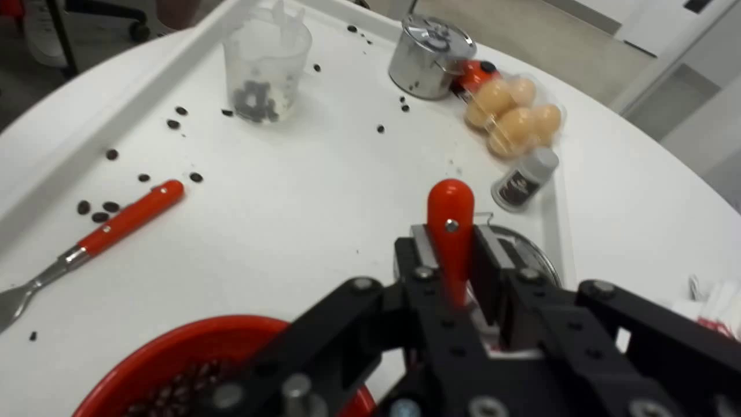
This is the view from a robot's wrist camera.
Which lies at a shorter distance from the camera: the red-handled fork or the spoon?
spoon
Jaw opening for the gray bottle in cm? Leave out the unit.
3.6
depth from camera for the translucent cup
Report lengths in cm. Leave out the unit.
36.7
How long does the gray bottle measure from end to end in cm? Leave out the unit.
7.7
